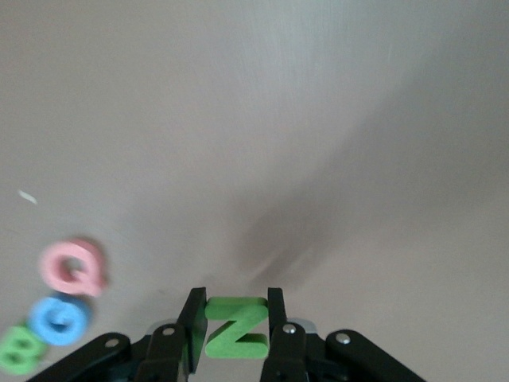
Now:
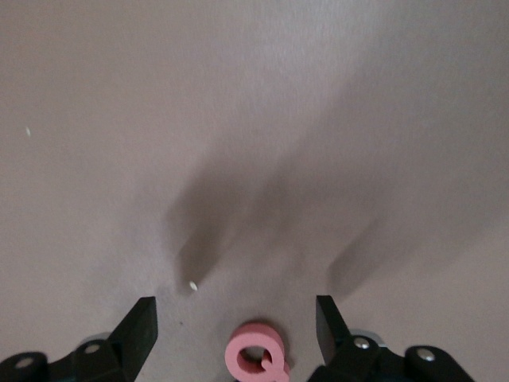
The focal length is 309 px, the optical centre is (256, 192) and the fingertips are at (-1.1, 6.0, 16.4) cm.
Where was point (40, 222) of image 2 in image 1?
out of view
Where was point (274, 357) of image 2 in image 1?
[90, 270]
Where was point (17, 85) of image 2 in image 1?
out of view
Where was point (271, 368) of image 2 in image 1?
[85, 279]
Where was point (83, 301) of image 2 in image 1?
out of view
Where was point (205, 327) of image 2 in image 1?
[29, 234]
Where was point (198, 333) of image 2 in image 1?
[20, 238]
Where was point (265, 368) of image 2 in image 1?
[79, 279]
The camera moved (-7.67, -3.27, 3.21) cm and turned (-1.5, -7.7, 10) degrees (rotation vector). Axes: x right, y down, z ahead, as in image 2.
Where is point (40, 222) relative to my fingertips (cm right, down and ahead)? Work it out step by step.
Match in image 1: out of view, so can't triangulate
Depth by eye ≈ 16.9 cm
Right of the camera ≈ -12.0 cm
Down from the camera ≈ 1.7 cm
Offset = (right, down, depth) - fingertips = (-12.0, 1.7, 16.9) - (-1.1, 6.0, 16.4) = (-10.9, -4.3, 0.5) cm
Between the fingers? no
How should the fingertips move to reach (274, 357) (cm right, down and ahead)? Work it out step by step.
Match in image 1: (90, 270)
Lens distortion: small
Without the rotation = (90, 270) rotated by (1.5, 7.7, -10) degrees = (155, 280)
Shift in x = 155 - 274 = -119 px
Pixels from centre = 155 - 256 = -101 px
Depth = (focal length × move right - pixels from centre × move ahead) / shift = (309 × (-7.67) - (-101) × 3.21) / (-119) = (-2370.03 - (-324.21)) / (-119) = -2045.82 / (-119) = 17.2 cm
Right of the camera = (x - centre x) × depth / focal length = (274 - 256) × 17.2 / 309 = 1.0 cm
Down from the camera = (y - centre y) × depth / focal length = (357 - 192) × 17.2 / 309 = 9.2 cm
Offset = (right, down, depth) - fingertips = (1.0, 9.2, 17.2) - (-1.1, 6.0, 16.4) = (2.1, 3.2, 0.8) cm
Between the fingers? no
